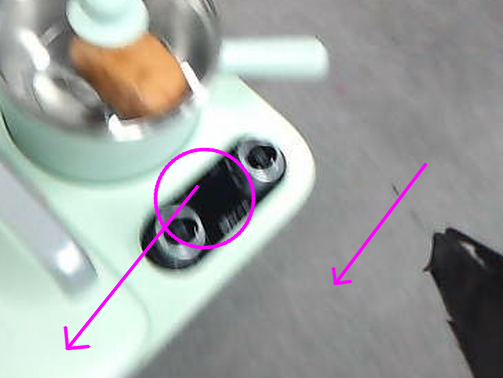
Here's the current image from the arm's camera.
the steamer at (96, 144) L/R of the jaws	left
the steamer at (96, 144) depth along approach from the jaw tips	24.6 cm
